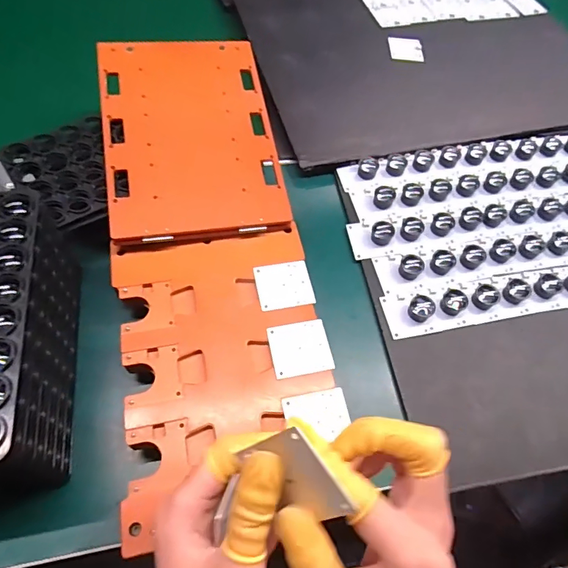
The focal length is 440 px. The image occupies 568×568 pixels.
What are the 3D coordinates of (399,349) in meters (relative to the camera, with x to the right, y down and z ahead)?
(0.105, 0.059, 0.398)

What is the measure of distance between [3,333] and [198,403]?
13.8cm

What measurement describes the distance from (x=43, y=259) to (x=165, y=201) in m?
0.112

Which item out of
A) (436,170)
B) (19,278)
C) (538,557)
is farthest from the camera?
(538,557)

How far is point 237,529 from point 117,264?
260 mm

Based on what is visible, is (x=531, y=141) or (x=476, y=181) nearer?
(x=476, y=181)

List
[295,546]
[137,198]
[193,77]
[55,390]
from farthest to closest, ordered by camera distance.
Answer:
[193,77]
[137,198]
[55,390]
[295,546]

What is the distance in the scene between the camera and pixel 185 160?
41.8 cm

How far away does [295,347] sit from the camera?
1.176 feet

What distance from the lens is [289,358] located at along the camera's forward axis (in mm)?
354

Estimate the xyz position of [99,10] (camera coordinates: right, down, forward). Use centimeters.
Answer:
(-29.7, -43.9, 70.6)

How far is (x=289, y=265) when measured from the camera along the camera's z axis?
0.397 meters

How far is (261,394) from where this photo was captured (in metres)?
0.338

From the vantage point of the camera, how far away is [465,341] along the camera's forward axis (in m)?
0.406

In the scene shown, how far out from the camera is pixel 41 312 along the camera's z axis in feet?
1.043

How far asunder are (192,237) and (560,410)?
0.363m

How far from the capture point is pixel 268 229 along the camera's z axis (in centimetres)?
41.0

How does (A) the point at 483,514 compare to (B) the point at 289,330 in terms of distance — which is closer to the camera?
(B) the point at 289,330

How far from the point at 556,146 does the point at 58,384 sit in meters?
0.587

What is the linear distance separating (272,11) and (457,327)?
0.497 m

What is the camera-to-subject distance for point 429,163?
19.76 inches

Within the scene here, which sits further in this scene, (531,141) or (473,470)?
(531,141)

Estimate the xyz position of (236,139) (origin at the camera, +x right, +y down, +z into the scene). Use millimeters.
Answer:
(-47, -143, 434)
